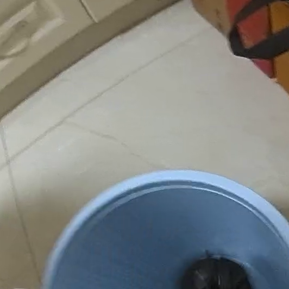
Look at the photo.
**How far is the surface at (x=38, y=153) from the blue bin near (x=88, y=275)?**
46 cm

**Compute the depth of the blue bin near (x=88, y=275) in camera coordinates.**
33 cm

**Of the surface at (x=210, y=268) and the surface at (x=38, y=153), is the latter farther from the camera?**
yes

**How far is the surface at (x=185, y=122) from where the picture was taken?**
63 cm

